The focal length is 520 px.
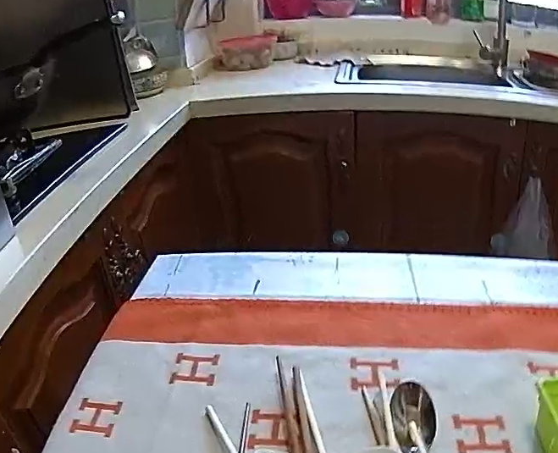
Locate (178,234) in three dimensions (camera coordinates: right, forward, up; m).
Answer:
(-0.205, 1.057, -0.012)

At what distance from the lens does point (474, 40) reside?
1.409m

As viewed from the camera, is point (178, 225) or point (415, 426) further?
point (178, 225)

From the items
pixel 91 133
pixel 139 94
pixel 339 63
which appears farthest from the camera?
pixel 339 63

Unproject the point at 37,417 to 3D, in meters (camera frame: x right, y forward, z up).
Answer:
(-0.294, 0.542, -0.205)

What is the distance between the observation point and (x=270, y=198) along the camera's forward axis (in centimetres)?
115.5

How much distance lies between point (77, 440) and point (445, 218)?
917 mm

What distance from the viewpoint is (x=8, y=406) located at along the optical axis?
0.490 m

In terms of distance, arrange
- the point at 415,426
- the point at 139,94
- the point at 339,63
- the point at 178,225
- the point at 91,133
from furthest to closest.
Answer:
1. the point at 339,63
2. the point at 139,94
3. the point at 178,225
4. the point at 91,133
5. the point at 415,426

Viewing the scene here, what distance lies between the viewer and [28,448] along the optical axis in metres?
0.511

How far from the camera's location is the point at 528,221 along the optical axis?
1053 millimetres

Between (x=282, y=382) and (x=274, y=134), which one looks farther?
(x=274, y=134)

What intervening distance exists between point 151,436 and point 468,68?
1278mm

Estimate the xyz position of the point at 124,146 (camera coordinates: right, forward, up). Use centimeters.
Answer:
(-25.9, 84.5, 14.2)

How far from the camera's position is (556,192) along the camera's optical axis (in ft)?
3.430

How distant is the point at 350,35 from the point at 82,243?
1094 millimetres

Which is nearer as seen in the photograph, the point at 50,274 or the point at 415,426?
the point at 415,426

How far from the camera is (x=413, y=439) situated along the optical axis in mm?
372

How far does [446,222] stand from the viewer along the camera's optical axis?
1.123 m

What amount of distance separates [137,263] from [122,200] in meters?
0.114

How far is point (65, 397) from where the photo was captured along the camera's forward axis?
1.983 ft

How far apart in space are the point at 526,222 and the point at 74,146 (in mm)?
922

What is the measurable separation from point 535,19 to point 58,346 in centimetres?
155.4
